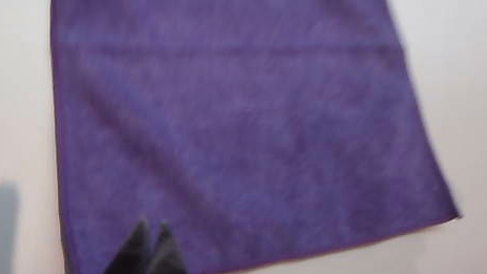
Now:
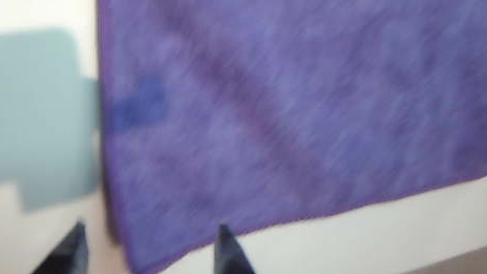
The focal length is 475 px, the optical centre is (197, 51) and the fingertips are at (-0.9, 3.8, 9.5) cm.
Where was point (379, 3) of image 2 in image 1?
[250, 104]
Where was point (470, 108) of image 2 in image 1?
[350, 178]
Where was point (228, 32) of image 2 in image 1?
[141, 122]
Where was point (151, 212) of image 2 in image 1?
[97, 255]
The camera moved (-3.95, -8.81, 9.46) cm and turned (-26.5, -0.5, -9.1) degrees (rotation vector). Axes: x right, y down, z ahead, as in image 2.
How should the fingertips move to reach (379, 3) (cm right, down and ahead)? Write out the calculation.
In image 1: (250, 104)
Lens distortion: small
With the camera's turn undone = (250, 104) rotated by (26.5, 0.5, 9.1) degrees = (266, -113)
Shift in y = -113 − 3 = -116 px
Pixels from centre = -113 − 51 = -164 px
Depth = (focal length × move down − pixels from centre × move ahead) / shift = (475 × (-8.81) − (-164) × 9.46) / (-116) = (-4184.75 − (-1551.44)) / (-116) = -2633.31 / (-116) = 22.7 cm
Right of the camera = (x − centre x) × depth / focal length = (379 − 197) × 22.7 / 475 = 8.7 cm
Down from the camera = (y − centre y) × depth / focal length = (3 − 51) × 22.7 / 475 = -2.3 cm
Offset = (right, down, depth) − fingertips = (8.7, -2.3, 22.7) − (-0.9, 3.8, 9.5) = (9.6, -6.1, 13.2) cm
Would closing now pinch that exact spot? no
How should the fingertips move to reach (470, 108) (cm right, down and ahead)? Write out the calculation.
In image 1: (350, 178)
Lens distortion: small
With the camera's turn undone = (350, 178) rotated by (26.5, 0.5, 9.1) degrees = (347, -22)
Shift in y = -22 − 108 = -130 px
Pixels from centre = -22 − 51 = -73 px
Depth = (focal length × move down − pixels from centre × move ahead) / shift = (475 × (-8.81) − (-73) × 9.46) / (-130) = (-4184.75 − (-690.58)) / (-130) = -3494.17 / (-130) = 26.9 cm
Right of the camera = (x − centre x) × depth / focal length = (470 − 197) × 26.9 / 475 = 15.5 cm
Down from the camera = (y − centre y) × depth / focal length = (108 − 51) × 26.9 / 475 = 3.2 cm
Offset = (right, down, depth) − fingertips = (15.5, 3.2, 26.9) − (-0.9, 3.8, 9.5) = (16.4, -0.6, 17.4) cm
Would closing now pinch that exact spot? no
